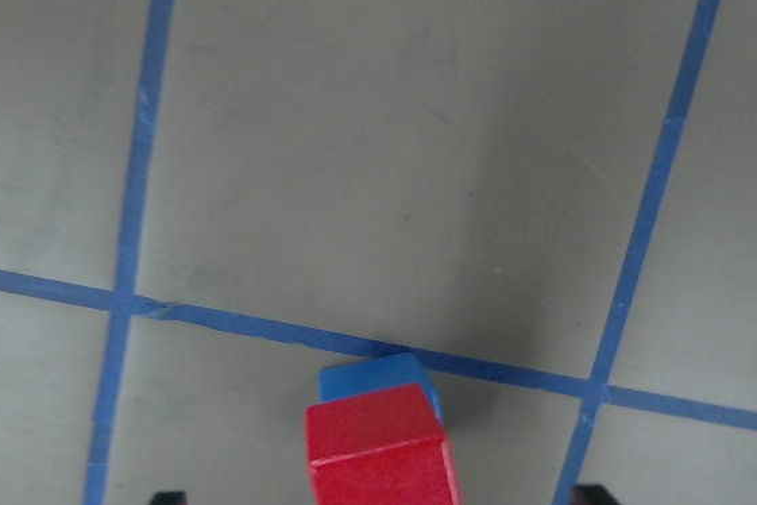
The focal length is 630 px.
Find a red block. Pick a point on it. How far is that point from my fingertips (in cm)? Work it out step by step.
Where the fingertips would meet: pixel (374, 501), depth: about 16.0 cm
Red block: pixel (381, 465), depth: about 20.3 cm
Forward = object depth - fingertip depth = 20.3 - 16.0 = 4.3 cm
Right of the fingertips: about 0.5 cm
Down from the fingertips: about 0.4 cm
Distance = sqrt(forward^2 + right^2 + down^2) = sqrt(4.3^2 + 0.5^2 + 0.4^2) = 4.3 cm
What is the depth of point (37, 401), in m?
0.30
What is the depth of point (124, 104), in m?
0.28
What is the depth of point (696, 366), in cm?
31.8
